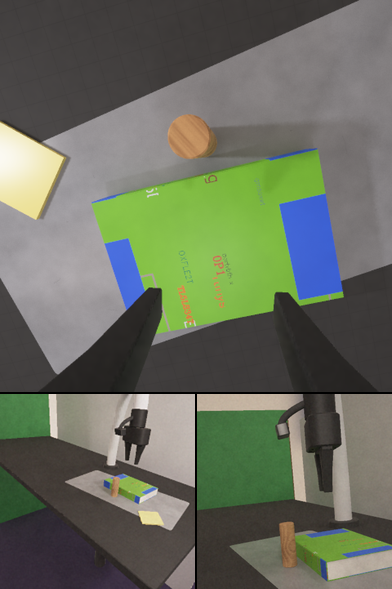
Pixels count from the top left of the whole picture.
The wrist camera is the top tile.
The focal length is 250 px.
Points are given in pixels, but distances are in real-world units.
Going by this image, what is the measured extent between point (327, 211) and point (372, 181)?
2.64 inches

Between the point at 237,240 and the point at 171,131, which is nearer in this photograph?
the point at 171,131

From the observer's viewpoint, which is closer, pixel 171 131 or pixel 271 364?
pixel 171 131

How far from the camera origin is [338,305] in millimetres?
247

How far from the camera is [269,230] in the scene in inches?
8.31

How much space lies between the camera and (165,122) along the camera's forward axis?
240 mm

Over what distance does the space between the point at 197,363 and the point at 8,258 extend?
236mm

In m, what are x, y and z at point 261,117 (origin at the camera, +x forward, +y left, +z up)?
(0.226, -0.062, 0.074)

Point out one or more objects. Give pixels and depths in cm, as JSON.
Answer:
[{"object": "book", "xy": [225, 240], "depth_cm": 21.8}, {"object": "cylinder", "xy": [191, 137], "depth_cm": 15.8}, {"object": "tile", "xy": [17, 170], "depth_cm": 26.4}]

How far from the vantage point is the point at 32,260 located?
0.284 metres

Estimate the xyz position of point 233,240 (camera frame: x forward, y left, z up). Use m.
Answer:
(0.217, -0.034, -0.040)

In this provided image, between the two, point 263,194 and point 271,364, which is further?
point 271,364

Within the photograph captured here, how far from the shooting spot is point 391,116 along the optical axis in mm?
210

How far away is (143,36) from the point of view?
230 mm

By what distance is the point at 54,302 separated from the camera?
28.9 centimetres

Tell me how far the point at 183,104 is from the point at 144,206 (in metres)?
0.101

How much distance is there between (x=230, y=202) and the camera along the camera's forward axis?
0.212 m
